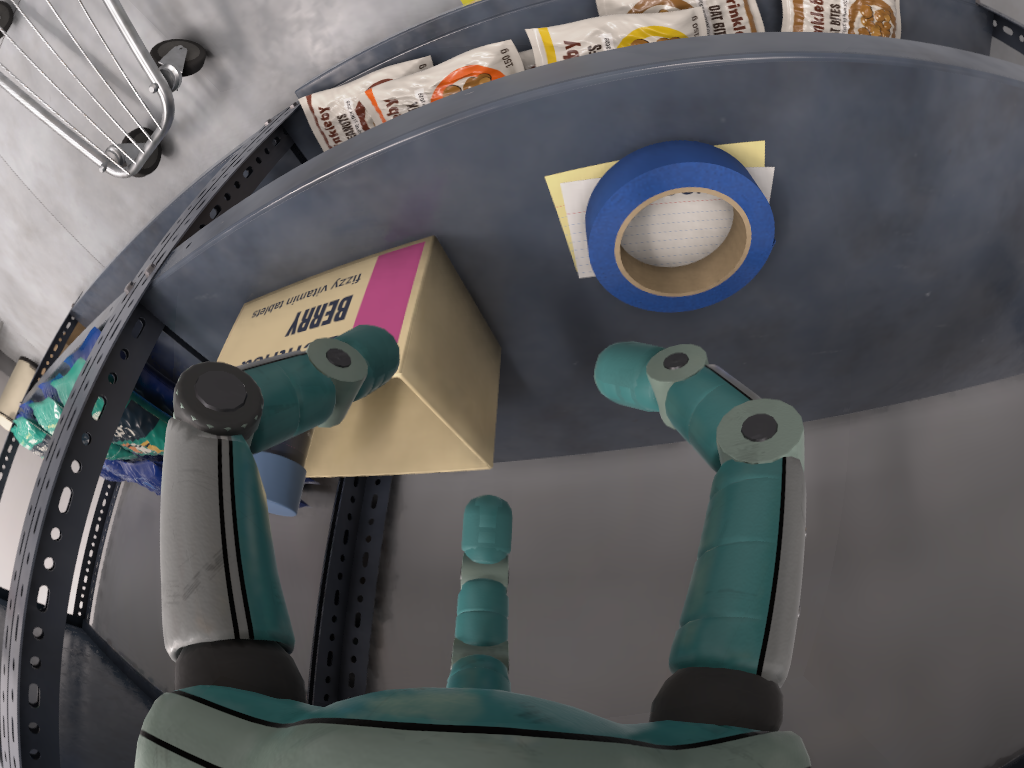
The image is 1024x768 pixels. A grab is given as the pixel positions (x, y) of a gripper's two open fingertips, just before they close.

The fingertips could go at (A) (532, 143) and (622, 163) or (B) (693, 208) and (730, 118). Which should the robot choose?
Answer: B

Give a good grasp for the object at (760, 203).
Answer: [[577, 261], [638, 239]]

